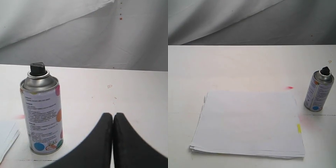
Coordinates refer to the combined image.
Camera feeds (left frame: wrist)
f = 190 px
the spray can at <42, 112> estimated length: 16.4 centimeters.
the spray can at <42, 112> depth: 30.3 centimeters.
